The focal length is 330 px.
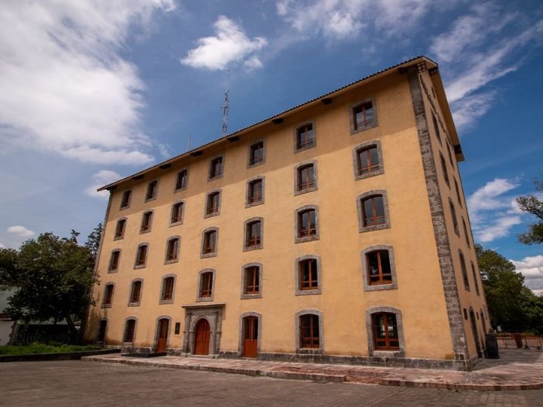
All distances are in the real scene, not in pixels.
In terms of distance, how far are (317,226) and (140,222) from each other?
15656 millimetres

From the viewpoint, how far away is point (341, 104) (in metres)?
17.7

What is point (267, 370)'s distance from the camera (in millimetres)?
12820

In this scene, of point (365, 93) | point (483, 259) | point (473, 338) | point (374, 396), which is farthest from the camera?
point (483, 259)

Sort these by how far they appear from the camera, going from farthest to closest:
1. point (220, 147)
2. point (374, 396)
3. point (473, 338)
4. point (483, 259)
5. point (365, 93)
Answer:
point (483, 259) → point (220, 147) → point (365, 93) → point (473, 338) → point (374, 396)

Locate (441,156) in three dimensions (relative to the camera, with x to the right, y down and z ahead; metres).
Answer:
(9.09, -2.53, 16.63)

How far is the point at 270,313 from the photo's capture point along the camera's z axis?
54.6 ft

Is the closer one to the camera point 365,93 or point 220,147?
point 365,93

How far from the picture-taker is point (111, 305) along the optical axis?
82.5 feet

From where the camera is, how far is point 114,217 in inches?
1130

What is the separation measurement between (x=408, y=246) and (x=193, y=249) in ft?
44.6

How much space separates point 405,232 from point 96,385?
40.9ft

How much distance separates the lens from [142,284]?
23580mm

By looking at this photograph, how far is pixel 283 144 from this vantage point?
64.1ft

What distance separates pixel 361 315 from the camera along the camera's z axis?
44.9 ft

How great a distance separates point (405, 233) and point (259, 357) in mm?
9383

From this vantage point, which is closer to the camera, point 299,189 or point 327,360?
point 327,360

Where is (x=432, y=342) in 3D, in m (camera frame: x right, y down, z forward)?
(6.07, 5.23, 11.77)

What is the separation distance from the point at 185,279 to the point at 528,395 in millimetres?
17923

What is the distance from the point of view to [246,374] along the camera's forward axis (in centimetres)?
1327

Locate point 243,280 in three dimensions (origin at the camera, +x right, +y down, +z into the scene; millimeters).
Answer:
(-1494, 4237, 18188)

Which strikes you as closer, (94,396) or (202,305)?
(94,396)

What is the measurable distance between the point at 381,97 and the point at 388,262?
8434 mm
